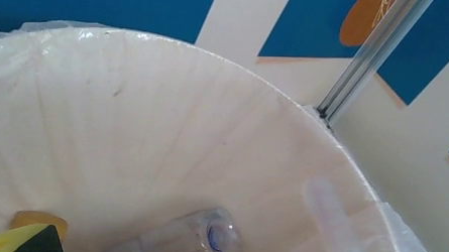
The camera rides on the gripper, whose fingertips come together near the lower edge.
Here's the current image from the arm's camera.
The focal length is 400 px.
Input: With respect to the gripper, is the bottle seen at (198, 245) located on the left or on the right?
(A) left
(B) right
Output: A
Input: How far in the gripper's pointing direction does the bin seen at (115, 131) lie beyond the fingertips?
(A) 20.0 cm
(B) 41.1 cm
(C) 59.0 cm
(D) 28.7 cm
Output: A
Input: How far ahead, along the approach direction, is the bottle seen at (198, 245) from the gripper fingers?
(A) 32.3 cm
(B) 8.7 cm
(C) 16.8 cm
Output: C
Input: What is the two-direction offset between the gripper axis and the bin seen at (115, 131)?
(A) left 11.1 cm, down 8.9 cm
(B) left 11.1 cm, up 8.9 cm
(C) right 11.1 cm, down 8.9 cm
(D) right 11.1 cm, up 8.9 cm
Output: A
